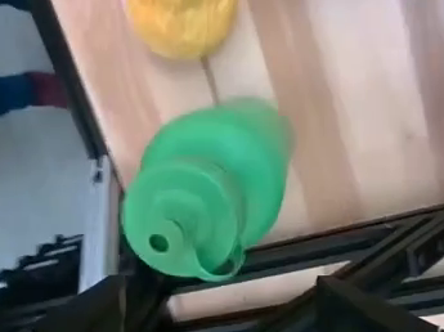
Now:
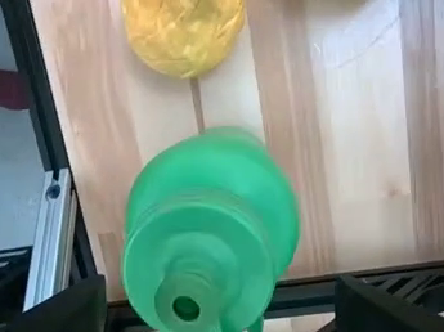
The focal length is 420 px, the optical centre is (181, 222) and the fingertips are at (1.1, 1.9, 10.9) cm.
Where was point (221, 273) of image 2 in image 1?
[193, 219]
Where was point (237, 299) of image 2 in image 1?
[212, 239]
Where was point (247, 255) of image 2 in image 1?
[214, 203]
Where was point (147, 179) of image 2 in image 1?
[151, 155]
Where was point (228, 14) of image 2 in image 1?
out of view
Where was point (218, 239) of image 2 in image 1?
[190, 193]
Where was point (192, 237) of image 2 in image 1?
[171, 193]
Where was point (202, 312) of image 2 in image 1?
[171, 245]
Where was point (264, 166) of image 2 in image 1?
[248, 130]
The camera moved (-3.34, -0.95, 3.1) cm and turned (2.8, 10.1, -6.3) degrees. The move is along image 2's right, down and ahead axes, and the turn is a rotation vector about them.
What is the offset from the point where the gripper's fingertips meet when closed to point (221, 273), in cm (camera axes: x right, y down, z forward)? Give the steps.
In image 1: (193, 219)
Lens distortion: small
Without the rotation = (193, 219) rotated by (-2.8, -10.1, 6.3) degrees = (118, 237)
Parallax in x = 118 - 221 = -103 px
Pixels from centre = 118 - 181 = -63 px
Depth = (focal length * move right - pixels from centre * move ahead) / parallax = (420 * (-3.34) - (-63) * 3.1) / (-103) = (-1402.8 - (-195.3)) / (-103) = -1207.5 / (-103) = 11.7 cm
Right of the camera = (x - centre x) * depth / focal length = (221 - 181) * 11.7 / 420 = 1.1 cm
Down from the camera = (y - centre y) * depth / focal length = (273 - 222) * 11.7 / 420 = 1.4 cm
Offset = (right, down, depth) - fingertips = (1.1, 1.4, 11.7) - (1.1, 1.9, 10.9) = (0.0, -0.5, 0.8) cm
Between the fingers? maybe
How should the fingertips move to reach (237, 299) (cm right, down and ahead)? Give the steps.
In image 1: (212, 239)
Lens distortion: small
Without the rotation = (212, 239) rotated by (-2.8, -10.1, 6.3) degrees = (135, 259)
Parallax in x = 135 - 237 = -102 px
Pixels from centre = 135 - 181 = -46 px
Depth = (focal length * move right - pixels from centre * move ahead) / parallax = (420 * (-3.34) - (-46) * 3.1) / (-102) = (-1402.8 - (-142.6)) / (-102) = -1260.2 / (-102) = 12.4 cm
Right of the camera = (x - centre x) * depth / focal length = (237 - 181) * 12.4 / 420 = 1.7 cm
Down from the camera = (y - centre y) * depth / focal length = (299 - 222) * 12.4 / 420 = 2.3 cm
Offset = (right, down, depth) - fingertips = (1.7, 2.3, 12.4) - (1.1, 1.9, 10.9) = (0.6, 0.4, 1.5) cm
Between the fingers? maybe
